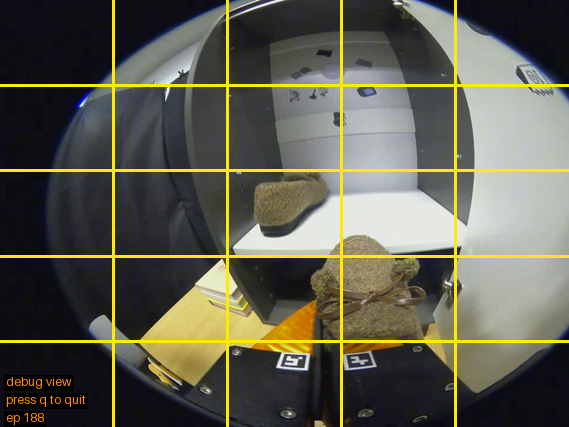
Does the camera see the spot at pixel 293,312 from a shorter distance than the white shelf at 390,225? No
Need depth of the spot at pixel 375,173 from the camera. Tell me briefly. Somewhere near 40.8 cm.
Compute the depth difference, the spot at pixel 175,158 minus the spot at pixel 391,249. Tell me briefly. 70.5 cm more distance.
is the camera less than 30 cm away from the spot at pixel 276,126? No
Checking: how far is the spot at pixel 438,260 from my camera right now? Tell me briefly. Somewhere near 25.3 cm.
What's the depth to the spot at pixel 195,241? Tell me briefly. Around 99.6 cm.
